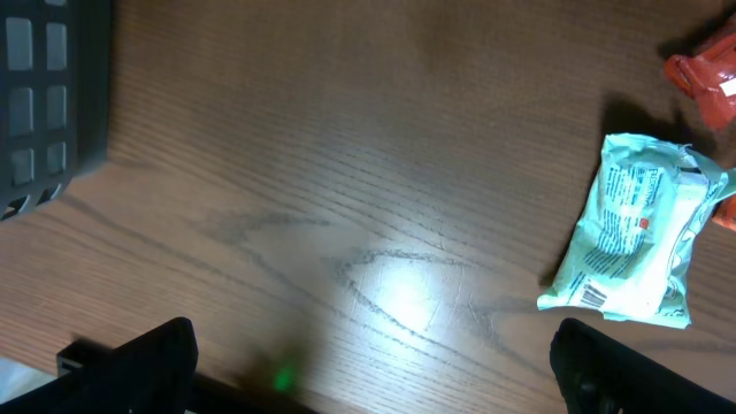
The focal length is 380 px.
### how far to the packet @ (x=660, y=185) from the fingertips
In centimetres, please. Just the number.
18.8

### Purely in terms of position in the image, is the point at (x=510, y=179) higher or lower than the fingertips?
higher

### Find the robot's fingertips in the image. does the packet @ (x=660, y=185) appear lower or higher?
higher

